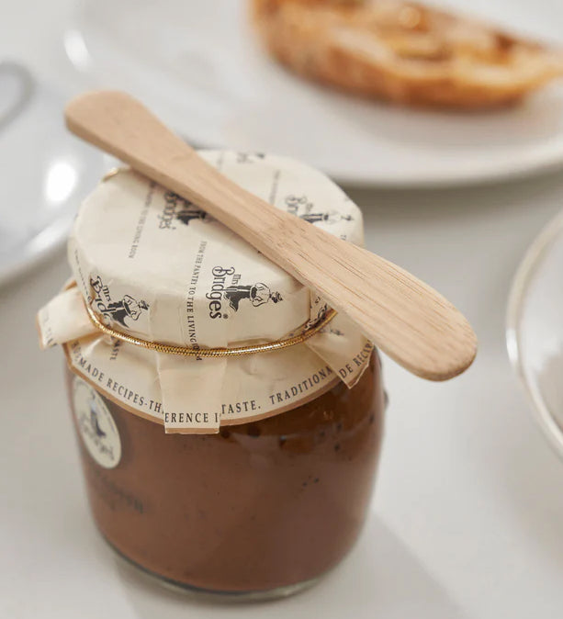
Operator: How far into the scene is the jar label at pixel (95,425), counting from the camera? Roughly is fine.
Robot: Its depth is about 33 centimetres.
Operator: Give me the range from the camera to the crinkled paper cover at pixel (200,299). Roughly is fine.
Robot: Around 30 centimetres.
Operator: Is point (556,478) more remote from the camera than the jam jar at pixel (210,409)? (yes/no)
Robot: Yes
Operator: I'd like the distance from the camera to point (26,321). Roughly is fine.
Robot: Around 43 centimetres.
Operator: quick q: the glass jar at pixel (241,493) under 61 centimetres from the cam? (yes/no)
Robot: Yes
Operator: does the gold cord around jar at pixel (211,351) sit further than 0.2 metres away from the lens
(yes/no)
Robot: Yes
